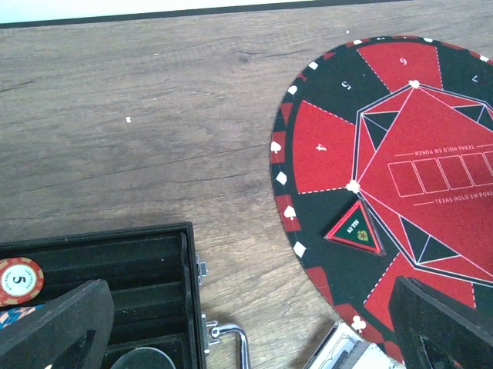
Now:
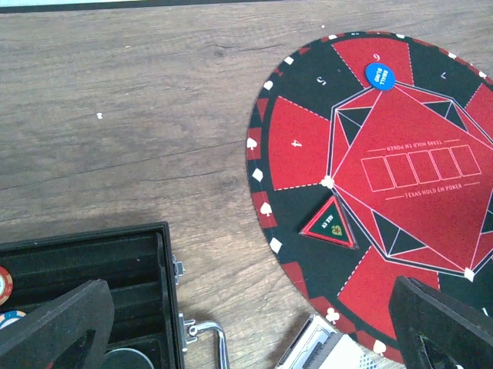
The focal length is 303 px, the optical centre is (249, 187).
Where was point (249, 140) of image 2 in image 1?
[274, 143]
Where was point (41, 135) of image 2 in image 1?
[74, 138]
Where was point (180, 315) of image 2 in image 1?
[203, 316]
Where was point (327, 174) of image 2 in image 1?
[353, 179]
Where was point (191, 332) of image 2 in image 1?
[213, 334]
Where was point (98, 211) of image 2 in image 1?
[125, 211]
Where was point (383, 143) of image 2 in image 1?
[411, 147]
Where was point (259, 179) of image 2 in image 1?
[283, 182]
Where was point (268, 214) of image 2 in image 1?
[292, 218]
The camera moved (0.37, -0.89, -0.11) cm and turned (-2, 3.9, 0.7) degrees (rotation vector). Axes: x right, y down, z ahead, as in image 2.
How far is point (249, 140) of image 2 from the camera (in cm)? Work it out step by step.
Same point in image 1: (274, 143)
Lens distortion: small
Corrected for the turn = (274, 143) rotated by (2, -3.9, -0.7) degrees = (253, 132)
Parallax in y = 132 − 140 = -8 px, too small to triangulate
Depth ≈ 37.3 cm
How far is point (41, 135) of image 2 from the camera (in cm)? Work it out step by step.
Same point in image 1: (74, 138)
Lens distortion: small
Corrected for the turn = (74, 138) rotated by (2, -3.9, -0.7) degrees = (43, 127)
Parallax in y = 127 − 135 = -8 px, too small to triangulate
Depth ≈ 32.8 cm
